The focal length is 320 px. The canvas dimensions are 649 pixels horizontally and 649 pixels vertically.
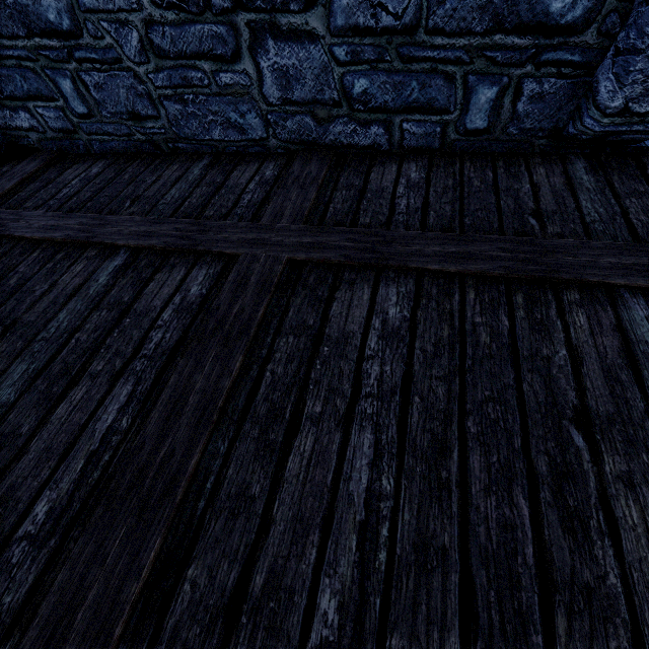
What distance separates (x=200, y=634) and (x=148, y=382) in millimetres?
1018

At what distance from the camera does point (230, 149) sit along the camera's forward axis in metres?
3.02

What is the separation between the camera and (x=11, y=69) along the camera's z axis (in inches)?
114

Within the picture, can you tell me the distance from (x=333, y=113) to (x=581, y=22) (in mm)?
1578

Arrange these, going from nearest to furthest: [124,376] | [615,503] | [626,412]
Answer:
[615,503], [626,412], [124,376]

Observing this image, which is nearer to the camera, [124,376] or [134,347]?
[124,376]

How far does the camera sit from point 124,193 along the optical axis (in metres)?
2.80

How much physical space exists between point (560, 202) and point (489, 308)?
1.06 m

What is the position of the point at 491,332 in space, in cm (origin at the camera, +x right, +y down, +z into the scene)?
(80, 4, 155)

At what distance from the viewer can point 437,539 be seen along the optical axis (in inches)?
42.9

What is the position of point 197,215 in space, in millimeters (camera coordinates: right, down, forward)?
(-971, -832, 2477)

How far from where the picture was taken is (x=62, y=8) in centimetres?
243

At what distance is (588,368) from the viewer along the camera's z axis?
1.39 meters

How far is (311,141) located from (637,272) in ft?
7.94

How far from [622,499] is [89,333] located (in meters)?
2.52

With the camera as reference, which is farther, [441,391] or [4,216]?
[4,216]

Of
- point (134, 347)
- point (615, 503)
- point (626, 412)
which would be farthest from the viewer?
point (134, 347)

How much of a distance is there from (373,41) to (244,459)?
2657 millimetres

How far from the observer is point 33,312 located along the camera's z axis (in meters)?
2.01

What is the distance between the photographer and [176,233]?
229 cm

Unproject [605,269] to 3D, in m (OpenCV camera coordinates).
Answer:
(1.44, -0.28, 1.66)

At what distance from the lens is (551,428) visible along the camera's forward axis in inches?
49.6

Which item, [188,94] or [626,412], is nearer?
[626,412]
